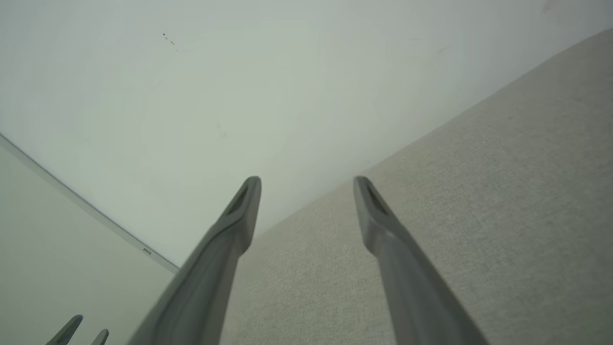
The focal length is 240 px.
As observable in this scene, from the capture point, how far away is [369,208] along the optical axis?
8.5 cm

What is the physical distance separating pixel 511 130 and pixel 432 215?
5.76 inches

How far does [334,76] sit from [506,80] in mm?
369

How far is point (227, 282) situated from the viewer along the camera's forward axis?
71 mm

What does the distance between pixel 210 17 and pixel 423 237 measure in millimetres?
609

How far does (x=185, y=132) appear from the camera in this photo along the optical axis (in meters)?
0.69

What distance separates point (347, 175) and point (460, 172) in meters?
0.39

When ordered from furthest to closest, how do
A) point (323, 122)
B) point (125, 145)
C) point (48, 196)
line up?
point (48, 196), point (125, 145), point (323, 122)

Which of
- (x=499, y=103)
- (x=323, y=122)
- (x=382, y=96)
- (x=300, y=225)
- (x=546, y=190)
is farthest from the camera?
(x=323, y=122)

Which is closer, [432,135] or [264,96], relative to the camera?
[432,135]

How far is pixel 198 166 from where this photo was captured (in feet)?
2.44

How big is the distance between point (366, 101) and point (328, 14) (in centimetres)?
20.2

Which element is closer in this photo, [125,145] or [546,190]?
[546,190]

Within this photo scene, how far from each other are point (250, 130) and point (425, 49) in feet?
1.50

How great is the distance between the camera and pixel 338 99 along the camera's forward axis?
1.854 feet

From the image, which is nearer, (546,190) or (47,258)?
(546,190)

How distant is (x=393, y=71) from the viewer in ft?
1.69

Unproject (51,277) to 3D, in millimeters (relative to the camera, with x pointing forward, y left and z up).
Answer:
(729, 847, -362)

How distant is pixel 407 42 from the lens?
19.05 inches

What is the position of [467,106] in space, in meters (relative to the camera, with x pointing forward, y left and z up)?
(0.519, -0.367, 0.143)

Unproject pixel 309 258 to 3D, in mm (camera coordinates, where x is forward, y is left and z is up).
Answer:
(362, -7, -138)

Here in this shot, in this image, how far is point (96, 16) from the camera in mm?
565

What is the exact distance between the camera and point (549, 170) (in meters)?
0.21
